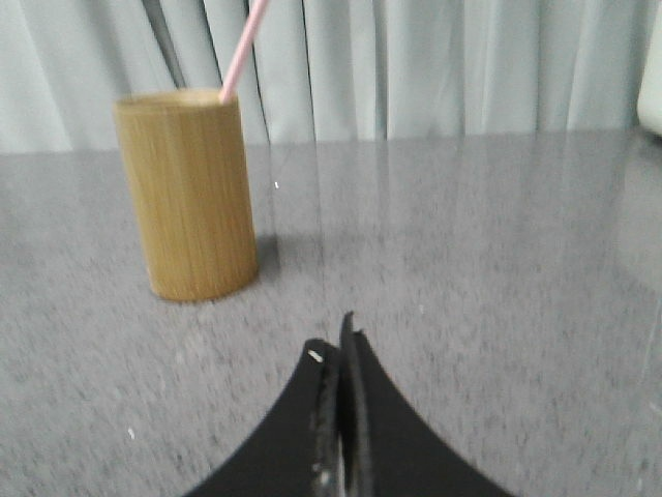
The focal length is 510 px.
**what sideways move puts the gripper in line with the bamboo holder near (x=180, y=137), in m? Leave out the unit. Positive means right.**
-0.094

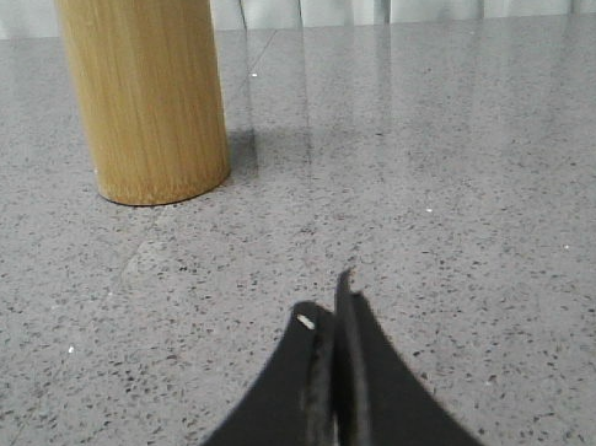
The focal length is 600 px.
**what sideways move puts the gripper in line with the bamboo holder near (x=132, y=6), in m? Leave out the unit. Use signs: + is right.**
-0.097

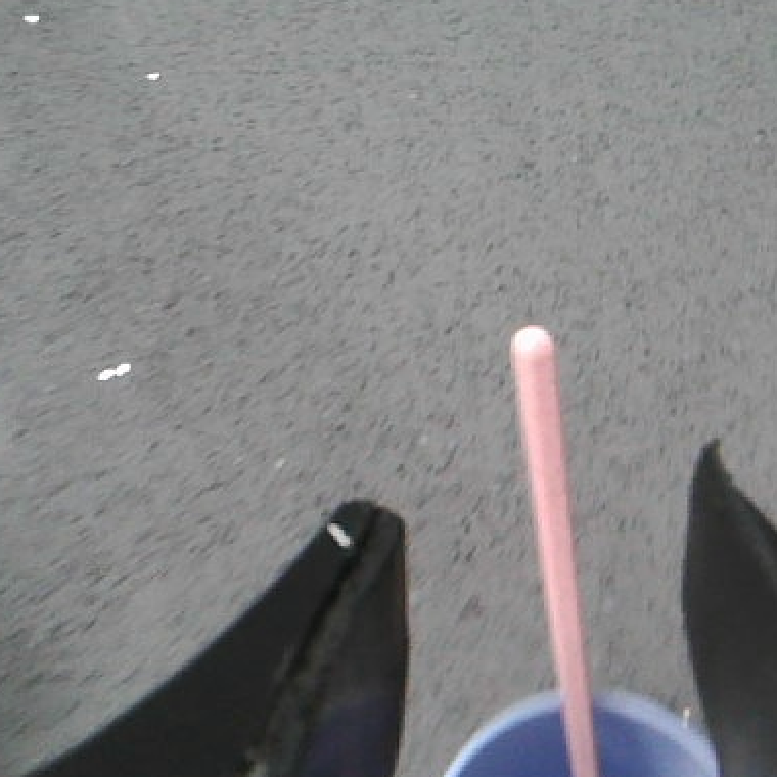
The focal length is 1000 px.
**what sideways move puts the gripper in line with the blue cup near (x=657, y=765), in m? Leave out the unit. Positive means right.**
0.031

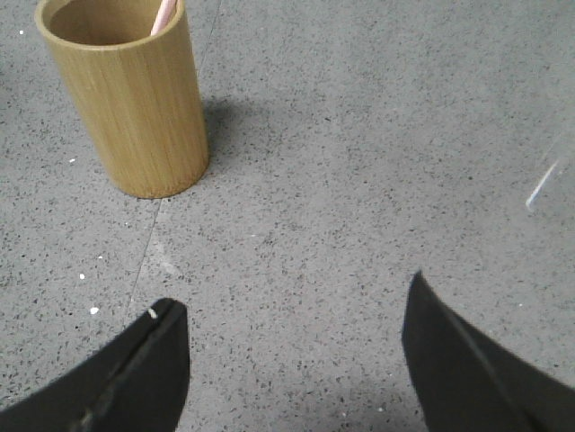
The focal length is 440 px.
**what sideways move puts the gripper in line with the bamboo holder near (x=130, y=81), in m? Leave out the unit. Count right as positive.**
-0.090

